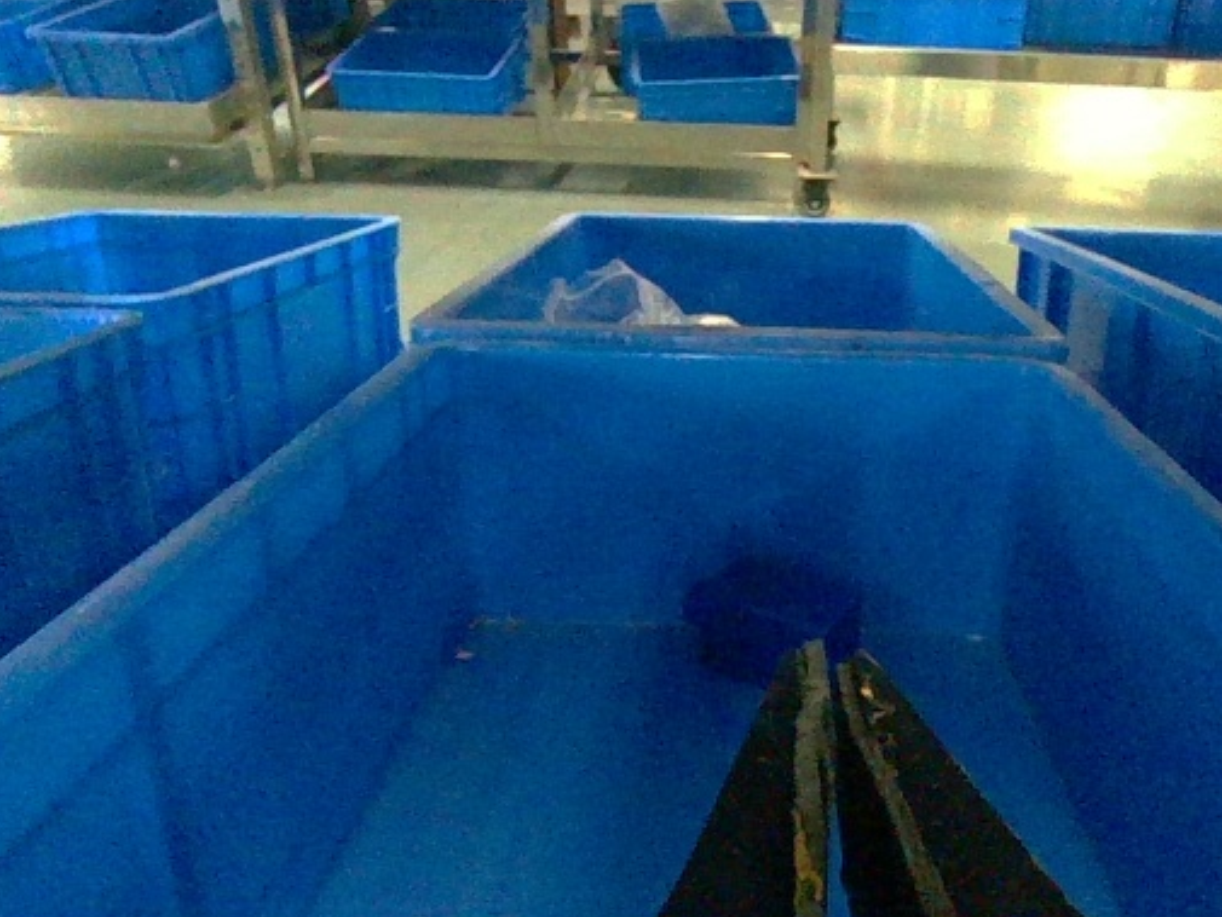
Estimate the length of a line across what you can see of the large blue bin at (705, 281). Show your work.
True size ≈ 34.0 cm
Opposite edges: (481, 275), (1004, 291)
Size in pixels = √((1004 − 481)² + (291 − 275)²) = 523 px
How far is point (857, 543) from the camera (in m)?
0.513
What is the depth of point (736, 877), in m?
0.070
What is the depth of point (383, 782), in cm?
41.0
